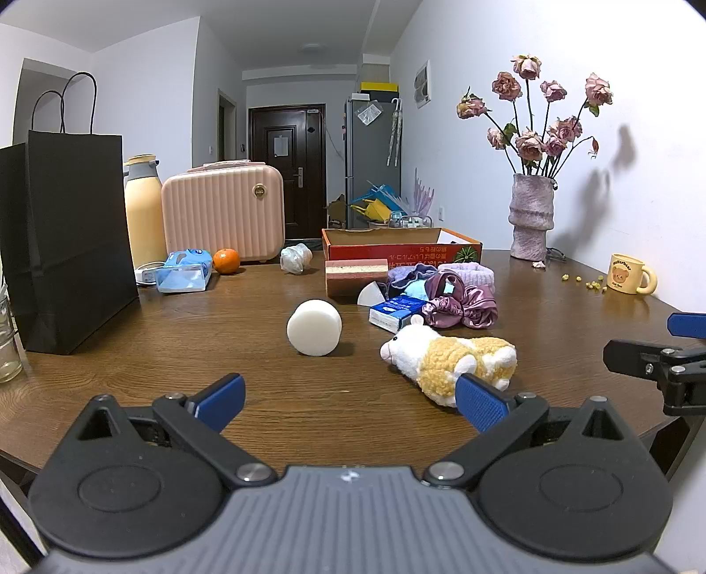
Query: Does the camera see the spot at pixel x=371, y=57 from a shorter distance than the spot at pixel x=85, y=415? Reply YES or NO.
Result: NO
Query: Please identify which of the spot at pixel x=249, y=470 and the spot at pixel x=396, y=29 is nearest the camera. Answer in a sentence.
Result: Between the spot at pixel x=249, y=470 and the spot at pixel x=396, y=29, the one that comes first in depth is the spot at pixel x=249, y=470.
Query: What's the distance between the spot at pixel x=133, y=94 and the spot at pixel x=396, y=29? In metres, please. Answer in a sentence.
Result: The direct distance between the spot at pixel x=133, y=94 and the spot at pixel x=396, y=29 works out to 2.68 metres.
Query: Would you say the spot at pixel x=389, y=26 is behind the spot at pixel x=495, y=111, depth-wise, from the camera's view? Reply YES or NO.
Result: YES
